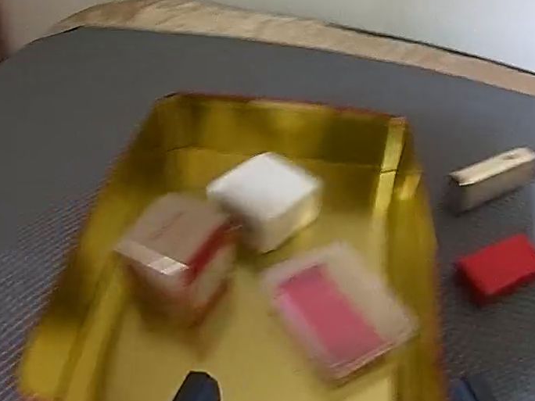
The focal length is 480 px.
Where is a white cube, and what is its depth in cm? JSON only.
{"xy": [265, 198], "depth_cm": 26.9}
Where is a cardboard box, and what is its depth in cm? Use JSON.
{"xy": [179, 260], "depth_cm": 21.3}
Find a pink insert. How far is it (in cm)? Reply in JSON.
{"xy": [339, 323], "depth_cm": 23.1}
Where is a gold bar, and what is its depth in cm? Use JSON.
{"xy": [492, 178], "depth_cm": 32.4}
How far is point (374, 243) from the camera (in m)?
0.298
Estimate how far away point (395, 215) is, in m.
0.306
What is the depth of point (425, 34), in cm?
54.5
